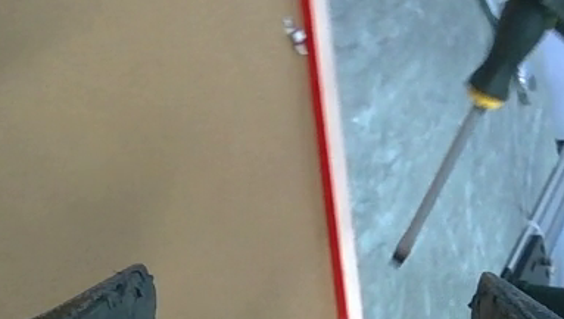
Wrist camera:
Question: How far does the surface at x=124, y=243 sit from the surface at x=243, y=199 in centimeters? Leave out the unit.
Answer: 7.4

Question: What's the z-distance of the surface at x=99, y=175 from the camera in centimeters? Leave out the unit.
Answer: 26.5

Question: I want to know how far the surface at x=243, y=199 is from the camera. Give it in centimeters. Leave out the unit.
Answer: 32.8

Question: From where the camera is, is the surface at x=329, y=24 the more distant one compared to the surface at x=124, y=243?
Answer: yes

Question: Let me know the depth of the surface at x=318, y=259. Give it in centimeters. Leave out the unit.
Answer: 37.3

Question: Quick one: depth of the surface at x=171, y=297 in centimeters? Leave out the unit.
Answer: 29.0

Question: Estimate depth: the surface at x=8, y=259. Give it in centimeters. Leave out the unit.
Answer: 23.5

